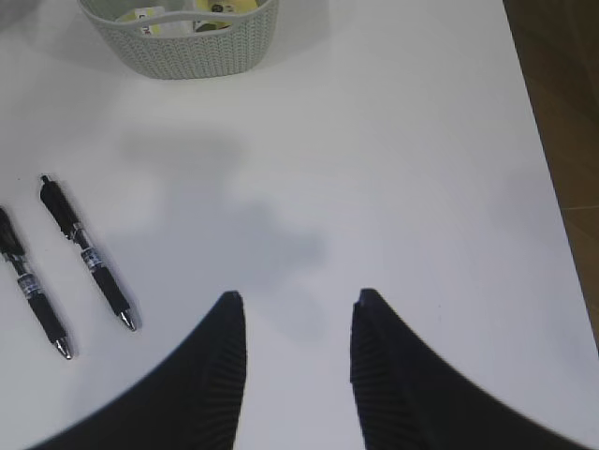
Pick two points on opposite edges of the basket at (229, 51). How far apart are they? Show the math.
Actual size ≈ 12.8 cm
Edge pixels: (105, 39), (270, 39)
Size in the image = 270 - 105 = 165 px
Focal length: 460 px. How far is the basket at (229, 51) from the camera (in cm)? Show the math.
Depth = focal length × actual size / size in the image = 460 × 12.8 / 165 = 35.7 cm
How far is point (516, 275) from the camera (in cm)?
37.6
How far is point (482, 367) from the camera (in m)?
0.35
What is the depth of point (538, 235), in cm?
38.7
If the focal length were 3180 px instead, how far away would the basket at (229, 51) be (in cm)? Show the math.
Depth = focal length × actual size / size in the image = 3180 × 12.8 / 165 = 246.7 cm
